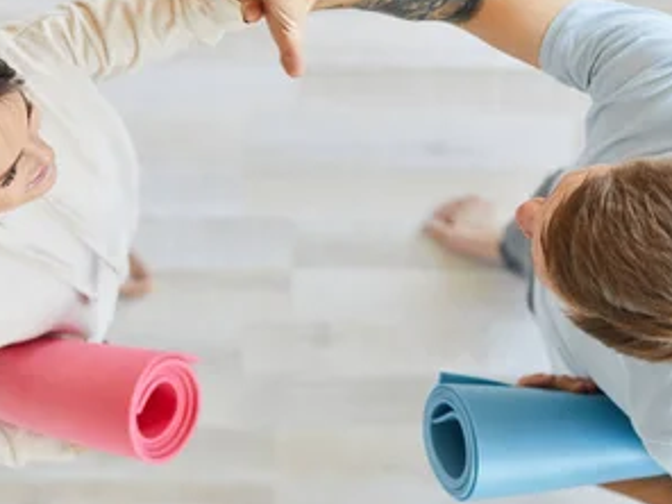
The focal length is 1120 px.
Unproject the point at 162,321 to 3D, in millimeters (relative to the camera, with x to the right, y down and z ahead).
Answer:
(-361, 143, 2342)

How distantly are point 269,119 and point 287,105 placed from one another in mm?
49

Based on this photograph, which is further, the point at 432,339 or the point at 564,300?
the point at 432,339

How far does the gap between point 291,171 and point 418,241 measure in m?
0.31

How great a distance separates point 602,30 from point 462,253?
2.83ft

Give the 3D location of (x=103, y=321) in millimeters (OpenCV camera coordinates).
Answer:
(-366, 108, 1772)

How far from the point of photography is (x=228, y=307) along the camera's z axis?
7.71ft

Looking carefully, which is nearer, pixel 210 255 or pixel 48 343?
pixel 48 343

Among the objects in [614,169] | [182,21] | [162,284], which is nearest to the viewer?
[614,169]

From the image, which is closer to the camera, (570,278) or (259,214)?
(570,278)

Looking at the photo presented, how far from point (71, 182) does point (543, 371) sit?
1.17m

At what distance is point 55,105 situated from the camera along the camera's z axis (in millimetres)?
1539

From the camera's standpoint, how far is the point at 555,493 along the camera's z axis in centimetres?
231

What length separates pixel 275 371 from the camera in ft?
7.68

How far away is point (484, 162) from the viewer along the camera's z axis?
239 centimetres

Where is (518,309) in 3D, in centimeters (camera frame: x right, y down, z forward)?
(38, 12, 236)

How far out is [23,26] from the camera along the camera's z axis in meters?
1.56

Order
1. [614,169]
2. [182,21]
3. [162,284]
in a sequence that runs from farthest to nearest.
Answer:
[162,284] > [182,21] > [614,169]

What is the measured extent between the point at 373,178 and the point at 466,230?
0.23 m

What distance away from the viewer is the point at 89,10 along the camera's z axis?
1.58m

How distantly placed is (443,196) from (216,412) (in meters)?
0.65

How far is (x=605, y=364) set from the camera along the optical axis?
1.61 m

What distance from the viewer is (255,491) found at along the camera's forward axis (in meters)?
2.31
